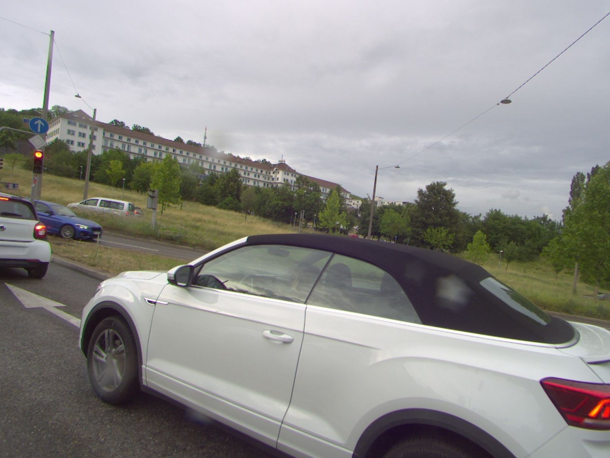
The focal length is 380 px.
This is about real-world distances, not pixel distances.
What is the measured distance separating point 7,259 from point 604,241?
3346cm

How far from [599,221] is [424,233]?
139ft

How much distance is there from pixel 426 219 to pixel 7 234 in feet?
246

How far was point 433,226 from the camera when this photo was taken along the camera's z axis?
2911 inches

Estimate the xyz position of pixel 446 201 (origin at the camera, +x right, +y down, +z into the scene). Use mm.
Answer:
(28992, -5347, 75063)

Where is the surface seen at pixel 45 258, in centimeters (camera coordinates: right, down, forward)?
(-487, 55, 742)

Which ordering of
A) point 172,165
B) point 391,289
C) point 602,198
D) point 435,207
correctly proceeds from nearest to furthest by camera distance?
point 391,289, point 602,198, point 172,165, point 435,207

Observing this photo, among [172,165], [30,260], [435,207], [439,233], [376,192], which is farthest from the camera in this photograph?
[435,207]

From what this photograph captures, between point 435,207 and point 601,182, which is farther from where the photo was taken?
point 435,207

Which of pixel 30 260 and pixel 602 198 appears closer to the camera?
pixel 30 260

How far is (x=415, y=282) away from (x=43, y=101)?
3288cm

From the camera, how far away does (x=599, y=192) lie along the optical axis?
2604 cm

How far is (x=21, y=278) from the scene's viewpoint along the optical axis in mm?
7440

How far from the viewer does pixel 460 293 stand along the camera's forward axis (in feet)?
6.29

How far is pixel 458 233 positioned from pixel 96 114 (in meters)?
64.3

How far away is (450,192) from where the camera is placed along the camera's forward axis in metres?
77.7

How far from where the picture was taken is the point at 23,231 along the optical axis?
7.17 metres

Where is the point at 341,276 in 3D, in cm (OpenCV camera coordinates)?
(23, 29, 240)

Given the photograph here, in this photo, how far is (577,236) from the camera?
28974 mm

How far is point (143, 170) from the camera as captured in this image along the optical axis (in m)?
80.3

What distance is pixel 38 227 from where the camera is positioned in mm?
7448

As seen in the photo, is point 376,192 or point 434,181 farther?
point 434,181

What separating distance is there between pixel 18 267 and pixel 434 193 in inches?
3047
